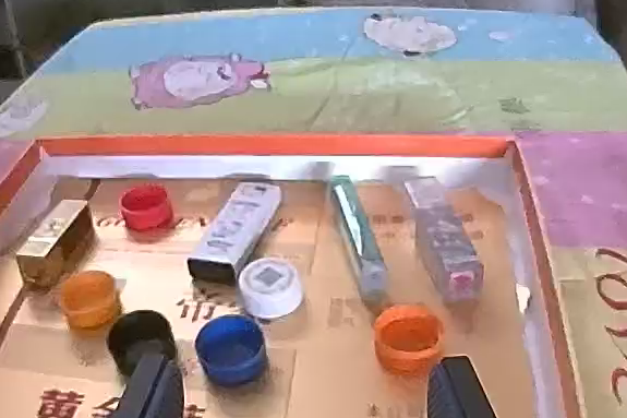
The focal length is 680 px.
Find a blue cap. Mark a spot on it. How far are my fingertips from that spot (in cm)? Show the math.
Where the fingertips would meet: pixel (316, 383), depth ≈ 12.9 cm
Blue cap: pixel (228, 348), depth ≈ 29.1 cm
Ahead = object depth - fingertip depth = 29.1 - 12.9 = 16.2 cm
Right of the fingertips ≈ -3.7 cm
Down from the fingertips ≈ 3.0 cm
Distance = √(ahead² + right² + down²) = √(16.2² + (-3.7)² + 3.0²) = 16.9 cm
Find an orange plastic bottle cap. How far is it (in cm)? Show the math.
Location: (410, 334)
Edge pixels: (374, 340), (442, 340)
Apparent span = 442 - 374 = 68 px
True span ≈ 3.0 cm
Depth = focal length × true span / apparent span = 680 × 3.0 / 68 = 30.0 cm
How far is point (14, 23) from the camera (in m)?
1.86
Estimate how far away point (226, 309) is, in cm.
31.7
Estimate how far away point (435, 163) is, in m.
0.39
